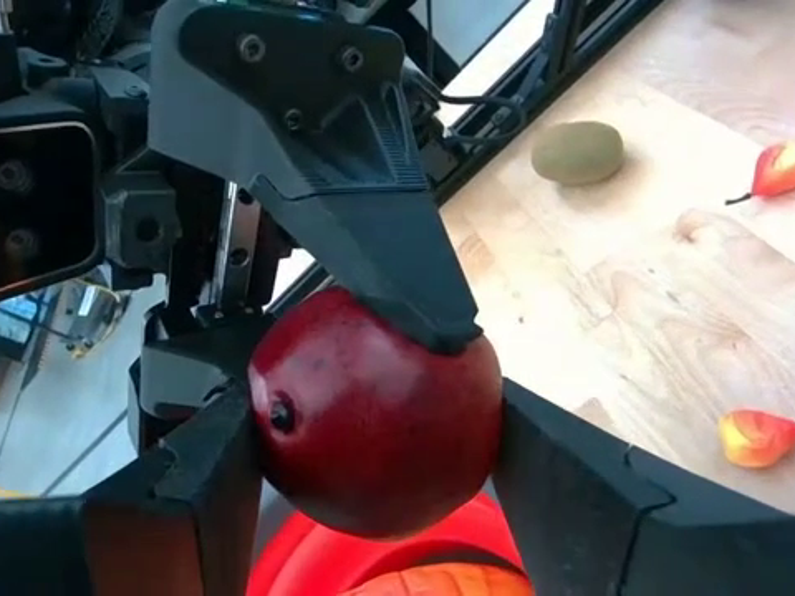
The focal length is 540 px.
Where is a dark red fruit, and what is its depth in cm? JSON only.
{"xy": [371, 413], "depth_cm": 8.2}
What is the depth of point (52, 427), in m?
4.250
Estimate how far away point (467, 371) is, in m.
0.087
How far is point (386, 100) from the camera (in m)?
0.120
